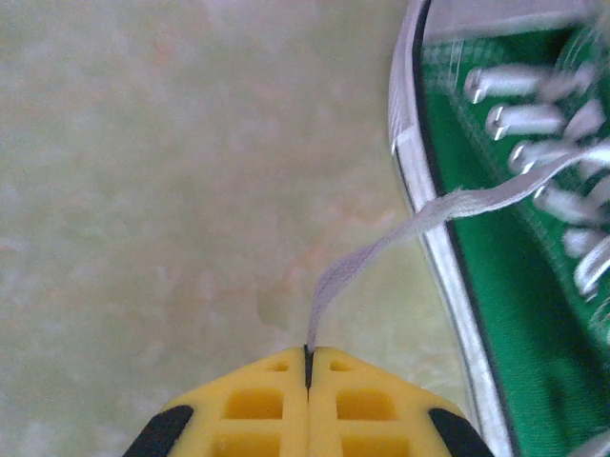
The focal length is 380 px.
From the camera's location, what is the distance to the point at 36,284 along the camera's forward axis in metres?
0.16

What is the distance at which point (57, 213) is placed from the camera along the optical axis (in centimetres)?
16.8

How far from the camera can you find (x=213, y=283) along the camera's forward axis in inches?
6.51

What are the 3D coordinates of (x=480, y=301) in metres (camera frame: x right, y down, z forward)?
(0.066, 0.028, 0.140)

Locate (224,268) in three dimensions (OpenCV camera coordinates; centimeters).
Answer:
(-3.6, 1.8, 16.6)

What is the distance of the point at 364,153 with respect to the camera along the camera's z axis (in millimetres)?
177

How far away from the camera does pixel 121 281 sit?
0.16 m

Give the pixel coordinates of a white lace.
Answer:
(419,219)

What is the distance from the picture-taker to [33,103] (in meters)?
0.18

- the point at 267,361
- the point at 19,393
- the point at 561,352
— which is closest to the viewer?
the point at 267,361

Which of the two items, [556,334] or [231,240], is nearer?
[556,334]

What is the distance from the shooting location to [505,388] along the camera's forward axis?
0.442 feet

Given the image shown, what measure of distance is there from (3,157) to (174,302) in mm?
105

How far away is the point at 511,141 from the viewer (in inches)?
5.58

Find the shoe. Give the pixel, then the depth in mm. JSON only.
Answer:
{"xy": [496, 268], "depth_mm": 137}

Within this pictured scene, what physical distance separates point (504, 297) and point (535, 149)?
2.18 inches

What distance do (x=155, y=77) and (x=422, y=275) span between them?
0.514ft

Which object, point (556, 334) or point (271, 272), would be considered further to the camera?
point (271, 272)

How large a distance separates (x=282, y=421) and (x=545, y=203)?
0.12 metres
